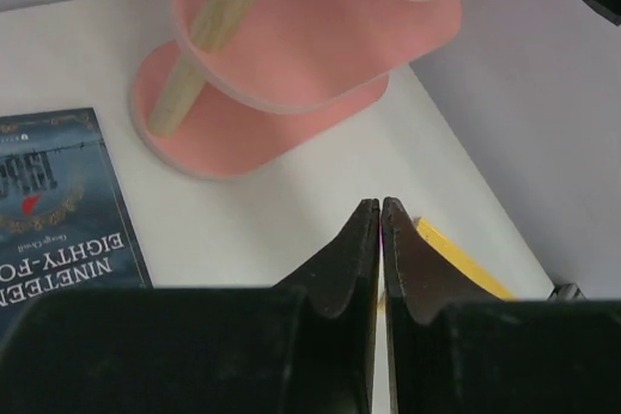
the navy book from gripper fingertips: 15.6 inches.
